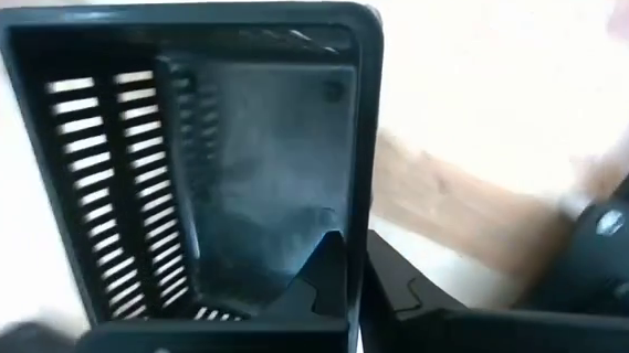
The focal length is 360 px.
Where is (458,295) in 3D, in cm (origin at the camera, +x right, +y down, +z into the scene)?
(8.7, 7.3, 21.6)

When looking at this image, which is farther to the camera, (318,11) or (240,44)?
(240,44)

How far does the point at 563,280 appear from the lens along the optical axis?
18.4 cm

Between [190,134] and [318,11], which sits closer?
[318,11]

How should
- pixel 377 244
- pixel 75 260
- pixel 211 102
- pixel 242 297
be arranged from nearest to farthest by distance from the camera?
pixel 377 244
pixel 75 260
pixel 211 102
pixel 242 297

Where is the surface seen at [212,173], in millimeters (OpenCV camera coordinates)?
(-46, -1, 161)

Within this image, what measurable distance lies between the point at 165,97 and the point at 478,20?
14.6 cm

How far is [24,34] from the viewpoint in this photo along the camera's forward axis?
0.10 meters

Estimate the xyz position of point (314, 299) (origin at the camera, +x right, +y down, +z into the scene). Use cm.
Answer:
(0.0, 2.2, 6.4)

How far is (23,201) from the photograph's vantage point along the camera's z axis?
185mm

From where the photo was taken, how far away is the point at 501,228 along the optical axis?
20.3cm

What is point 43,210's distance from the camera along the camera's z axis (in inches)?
7.38

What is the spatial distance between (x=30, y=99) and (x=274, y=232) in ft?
0.34

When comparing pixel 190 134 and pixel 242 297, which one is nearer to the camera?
pixel 190 134

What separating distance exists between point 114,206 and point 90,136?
1.11 inches

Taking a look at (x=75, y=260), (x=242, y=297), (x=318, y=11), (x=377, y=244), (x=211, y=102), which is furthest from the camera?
(x=242, y=297)

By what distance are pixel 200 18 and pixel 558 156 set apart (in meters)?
0.19

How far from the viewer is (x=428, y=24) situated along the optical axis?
0.551ft

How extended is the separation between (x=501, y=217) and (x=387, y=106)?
0.09m

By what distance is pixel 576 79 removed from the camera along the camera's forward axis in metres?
0.18

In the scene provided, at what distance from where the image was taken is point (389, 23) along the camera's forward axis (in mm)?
167

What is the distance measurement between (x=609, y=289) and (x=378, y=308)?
0.16m

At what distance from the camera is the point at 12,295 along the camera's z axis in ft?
0.66
